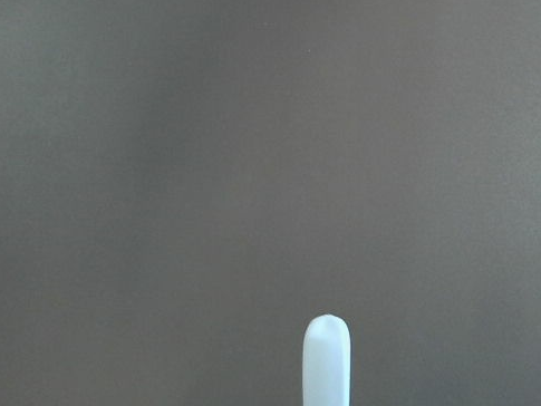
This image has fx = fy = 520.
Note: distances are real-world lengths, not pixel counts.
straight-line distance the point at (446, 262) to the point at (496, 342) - 2 in.
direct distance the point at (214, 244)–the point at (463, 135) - 6 in.
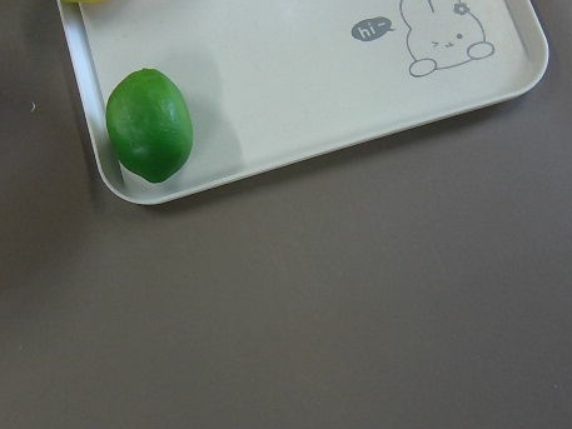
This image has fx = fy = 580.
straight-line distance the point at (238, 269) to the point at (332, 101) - 5 in.
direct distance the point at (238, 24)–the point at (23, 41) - 6 in.
